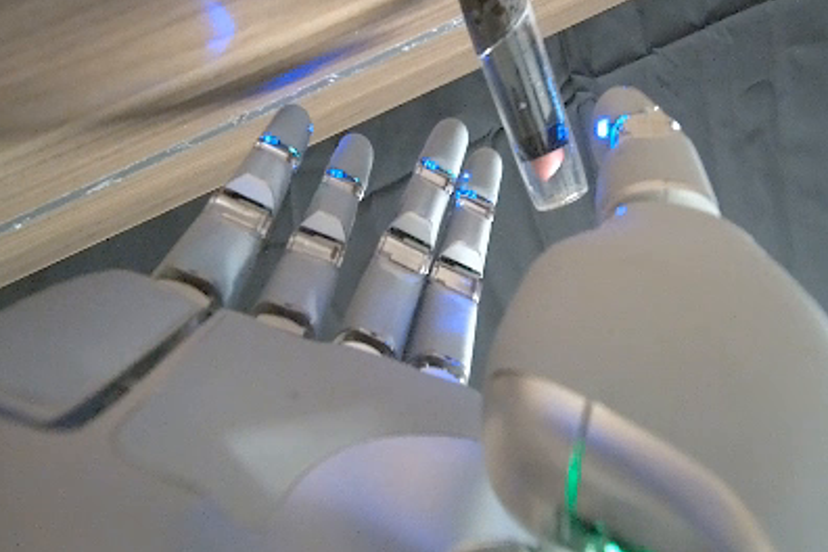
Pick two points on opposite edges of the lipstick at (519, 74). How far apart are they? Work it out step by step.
Physical span: about 1.9 cm
Edges: (489, 84), (549, 65)
Span in pixels = sqrt((549 - 489)^2 + (84 - 65)^2) = 63 px
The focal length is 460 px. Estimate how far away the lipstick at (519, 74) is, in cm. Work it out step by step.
Depth = focal length * physical span / span in pixels = 460 * 1.9 / 63 = 13.9 cm
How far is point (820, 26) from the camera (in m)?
0.637
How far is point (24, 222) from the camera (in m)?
0.222
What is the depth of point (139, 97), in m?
0.133
